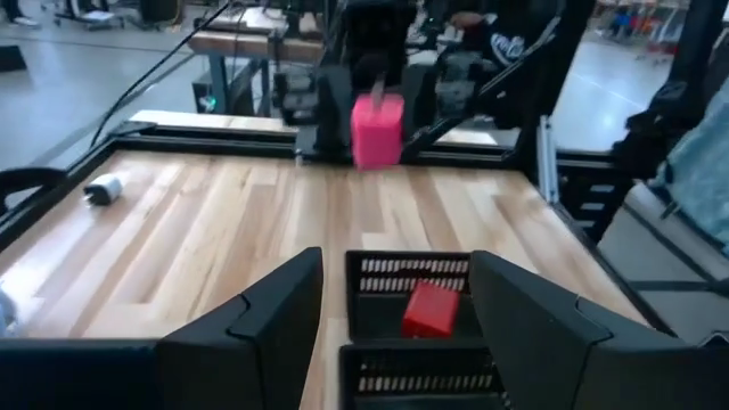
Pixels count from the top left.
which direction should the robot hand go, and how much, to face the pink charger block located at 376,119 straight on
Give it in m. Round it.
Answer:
Left by 0.00 meters; up by 0.03 meters
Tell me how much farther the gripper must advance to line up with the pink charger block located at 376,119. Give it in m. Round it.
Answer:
0.16 meters
